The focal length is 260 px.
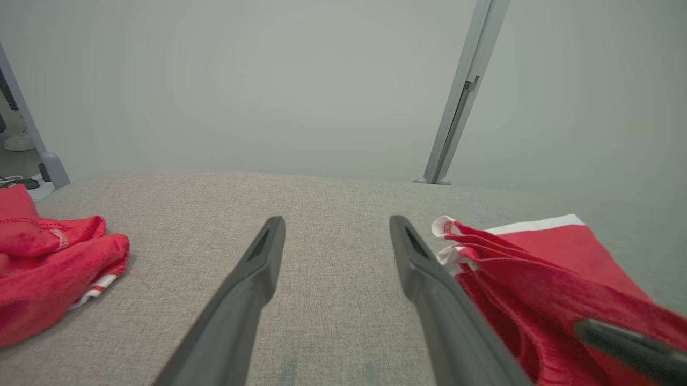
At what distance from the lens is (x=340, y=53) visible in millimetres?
547

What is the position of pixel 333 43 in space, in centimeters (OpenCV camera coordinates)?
(-2.2, -33.5, 53.6)

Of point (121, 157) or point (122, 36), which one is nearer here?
point (122, 36)

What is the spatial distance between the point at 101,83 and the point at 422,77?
0.704 metres

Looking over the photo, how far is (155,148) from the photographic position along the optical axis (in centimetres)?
63.2

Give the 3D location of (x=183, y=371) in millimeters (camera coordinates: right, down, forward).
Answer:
(-32, 34, 51)

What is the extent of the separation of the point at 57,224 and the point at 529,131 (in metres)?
0.880

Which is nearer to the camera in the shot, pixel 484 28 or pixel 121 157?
pixel 484 28

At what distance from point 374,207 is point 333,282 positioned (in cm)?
13.3

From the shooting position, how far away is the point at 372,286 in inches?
8.39

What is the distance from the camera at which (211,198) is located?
1.014 feet

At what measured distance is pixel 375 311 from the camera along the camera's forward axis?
195mm

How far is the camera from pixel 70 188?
31.8 cm

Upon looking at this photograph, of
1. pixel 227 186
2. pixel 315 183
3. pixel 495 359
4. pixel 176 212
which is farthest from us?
pixel 315 183

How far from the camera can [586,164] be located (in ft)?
2.361

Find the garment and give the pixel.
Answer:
[547,268]

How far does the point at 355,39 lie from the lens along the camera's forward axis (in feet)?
1.756

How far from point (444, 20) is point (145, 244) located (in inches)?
24.98
